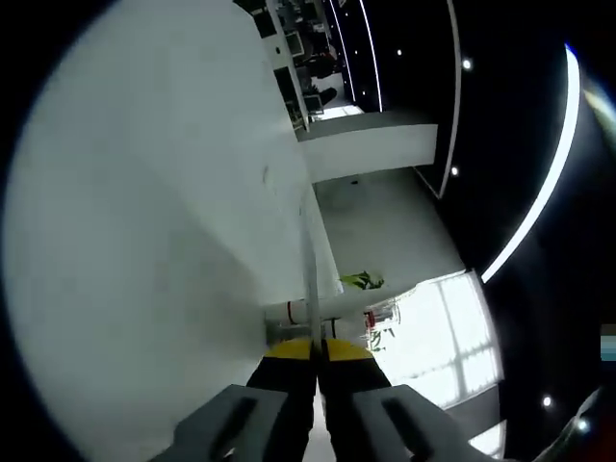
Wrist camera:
From the camera's viewpoint, the closer of point [394, 282] and point [154, 240] is point [154, 240].
The z-distance from the camera to point [295, 77] is 1.98 metres.
The distance between the lens and point [384, 233] is 2.92 metres.
A straight line from point [190, 179] to point [233, 284] would be 0.12 metres long.
The photo places point [233, 284] at a depth of 0.20 metres.
